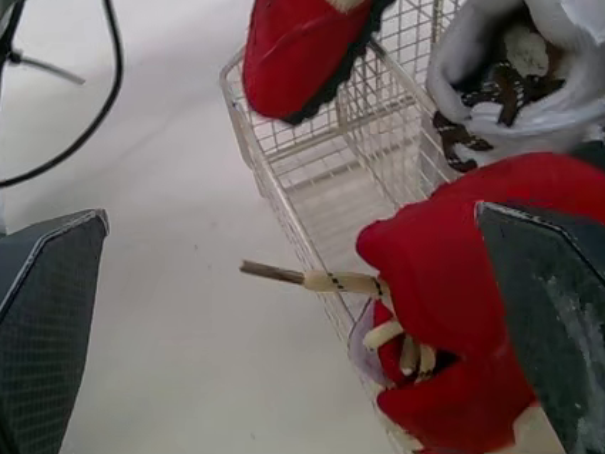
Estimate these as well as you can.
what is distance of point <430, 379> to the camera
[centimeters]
Roughly 15.0 cm
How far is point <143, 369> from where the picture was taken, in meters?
Roughly 0.320 m
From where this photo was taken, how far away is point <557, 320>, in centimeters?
Roughly 8.1 cm
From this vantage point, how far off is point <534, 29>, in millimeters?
Roughly 160 mm
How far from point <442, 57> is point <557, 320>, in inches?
Roughly 4.9 in
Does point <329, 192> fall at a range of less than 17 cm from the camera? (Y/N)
N
